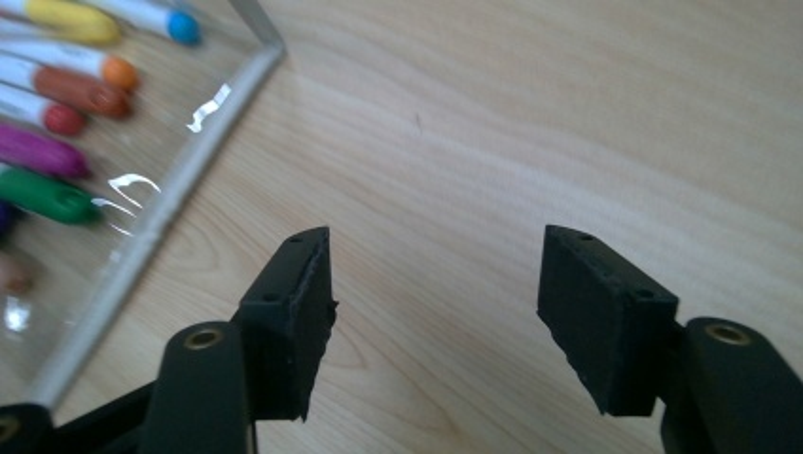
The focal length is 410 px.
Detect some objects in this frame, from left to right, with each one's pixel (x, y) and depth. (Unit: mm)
red marker: [31, 101]; 192 mm
purple marker: [40, 154]; 180 mm
green marker: [59, 201]; 172 mm
brown marker: [74, 89]; 194 mm
orange marker: [118, 72]; 200 mm
clear plastic pouch: [142, 165]; 193 mm

